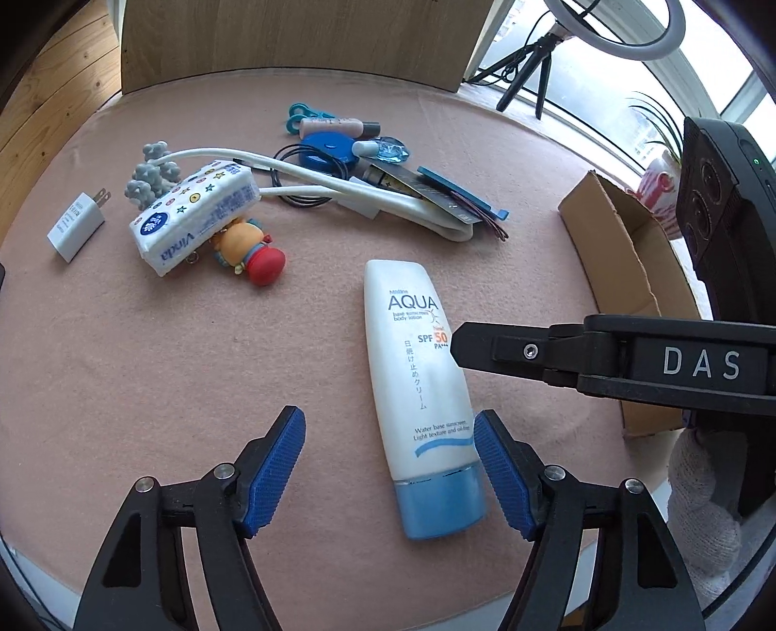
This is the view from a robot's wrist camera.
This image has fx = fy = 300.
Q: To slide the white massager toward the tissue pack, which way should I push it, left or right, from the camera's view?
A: Left.
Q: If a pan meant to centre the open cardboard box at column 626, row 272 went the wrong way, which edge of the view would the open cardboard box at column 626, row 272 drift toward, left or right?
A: Right.
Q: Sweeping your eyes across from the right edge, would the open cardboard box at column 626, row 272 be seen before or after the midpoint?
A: Before.
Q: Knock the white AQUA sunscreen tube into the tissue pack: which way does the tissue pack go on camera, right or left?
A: Left.
